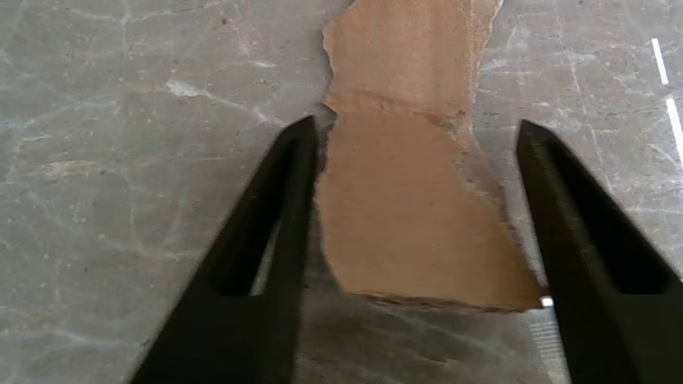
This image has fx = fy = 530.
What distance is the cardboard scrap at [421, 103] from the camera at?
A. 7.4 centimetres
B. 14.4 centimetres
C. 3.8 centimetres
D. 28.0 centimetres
B.
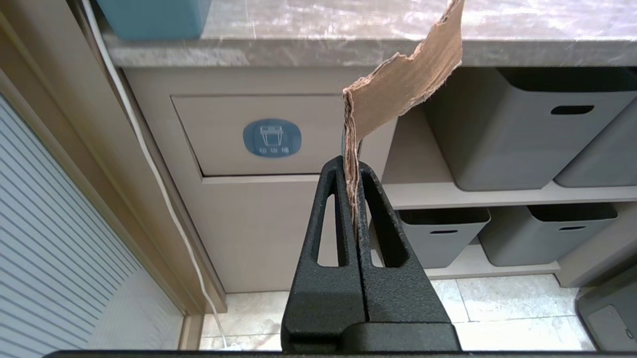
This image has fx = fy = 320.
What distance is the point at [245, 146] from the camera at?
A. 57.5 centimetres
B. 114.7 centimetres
A.
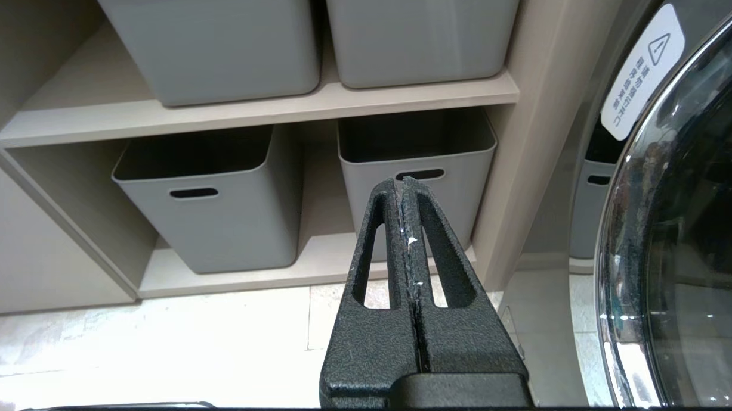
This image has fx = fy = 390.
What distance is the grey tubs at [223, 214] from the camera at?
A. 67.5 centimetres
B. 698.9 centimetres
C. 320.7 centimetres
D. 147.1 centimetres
A.
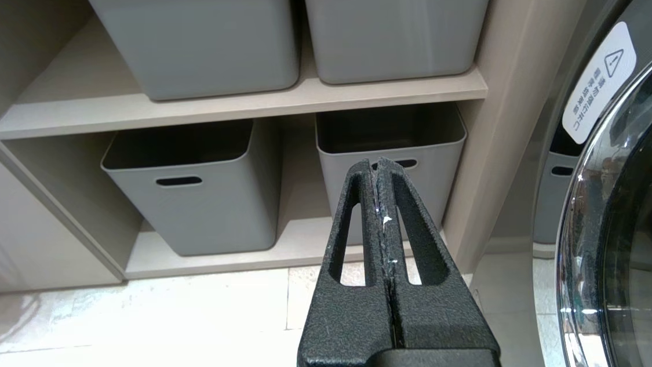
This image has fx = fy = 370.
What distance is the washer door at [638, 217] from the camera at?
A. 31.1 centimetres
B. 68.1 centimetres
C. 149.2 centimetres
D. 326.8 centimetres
A.
